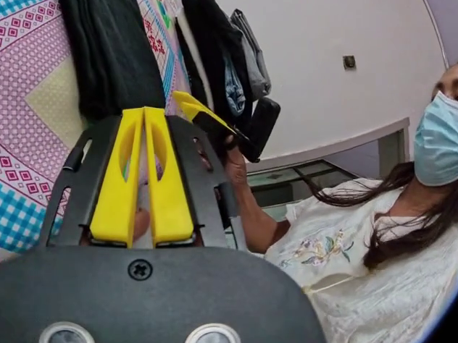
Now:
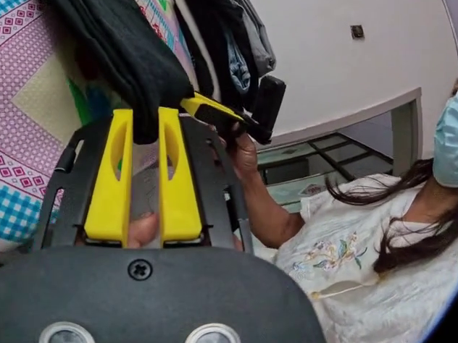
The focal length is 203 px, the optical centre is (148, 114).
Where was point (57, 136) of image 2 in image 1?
[66, 142]
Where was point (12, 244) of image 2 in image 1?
[13, 255]
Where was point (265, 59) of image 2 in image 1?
[261, 84]
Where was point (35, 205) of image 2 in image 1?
[40, 214]
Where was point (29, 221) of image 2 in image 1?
[32, 231]
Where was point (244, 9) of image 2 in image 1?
[243, 34]
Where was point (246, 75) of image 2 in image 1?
[241, 98]
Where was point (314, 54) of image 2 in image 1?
[305, 82]
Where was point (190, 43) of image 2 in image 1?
[189, 62]
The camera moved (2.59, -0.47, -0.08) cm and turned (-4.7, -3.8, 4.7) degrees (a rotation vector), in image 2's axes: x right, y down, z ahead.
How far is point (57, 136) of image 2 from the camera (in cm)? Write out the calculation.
In image 1: (66, 142)
Lens distortion: too large to triangulate
Depth by eye ≈ 18.0 cm
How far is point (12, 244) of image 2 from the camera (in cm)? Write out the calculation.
In image 1: (13, 255)
Lens distortion: too large to triangulate
Depth by eye ≈ 11.3 cm
